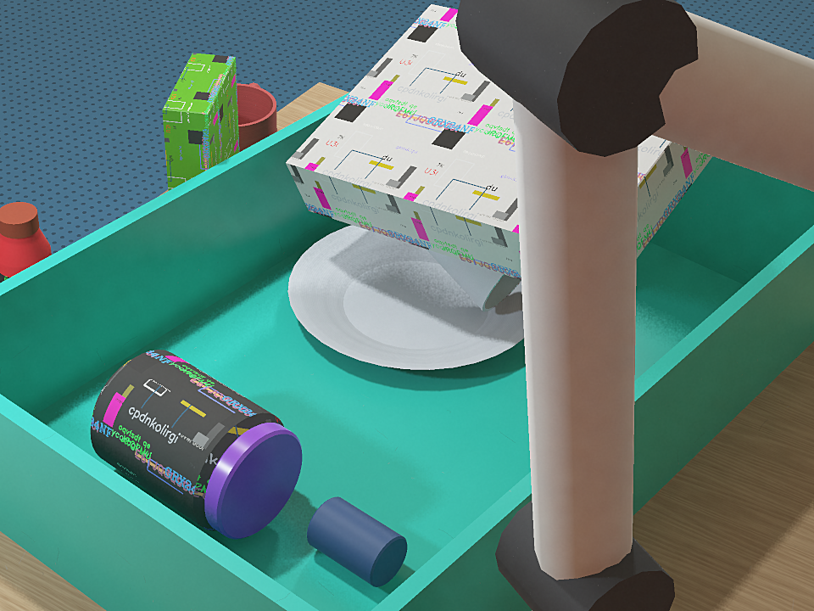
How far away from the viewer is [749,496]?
1.105 metres

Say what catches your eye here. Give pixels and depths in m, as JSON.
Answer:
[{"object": "jar", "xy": [196, 444], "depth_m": 1.009}, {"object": "plate", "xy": [396, 305], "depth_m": 1.260}]

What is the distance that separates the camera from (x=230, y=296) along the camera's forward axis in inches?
49.97

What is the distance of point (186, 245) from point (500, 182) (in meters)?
0.254

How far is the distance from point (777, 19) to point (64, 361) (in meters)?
2.506

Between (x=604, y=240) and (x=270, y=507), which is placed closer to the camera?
(x=604, y=240)

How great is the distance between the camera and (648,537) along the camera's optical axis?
3.508 feet

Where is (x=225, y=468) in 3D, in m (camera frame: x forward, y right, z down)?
(0.999, -0.117, 0.104)

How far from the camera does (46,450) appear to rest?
3.127 feet

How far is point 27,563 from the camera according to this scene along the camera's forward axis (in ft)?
3.390

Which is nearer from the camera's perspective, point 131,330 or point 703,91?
point 703,91

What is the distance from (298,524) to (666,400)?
26.3 cm

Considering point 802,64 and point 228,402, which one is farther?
point 228,402

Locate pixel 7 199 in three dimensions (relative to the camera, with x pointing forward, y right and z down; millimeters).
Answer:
(2688, -691, -182)

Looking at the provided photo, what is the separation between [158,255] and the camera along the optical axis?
1183mm

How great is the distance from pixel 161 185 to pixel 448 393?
5.412 feet

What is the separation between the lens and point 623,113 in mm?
596

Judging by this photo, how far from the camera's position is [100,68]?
3.069 m
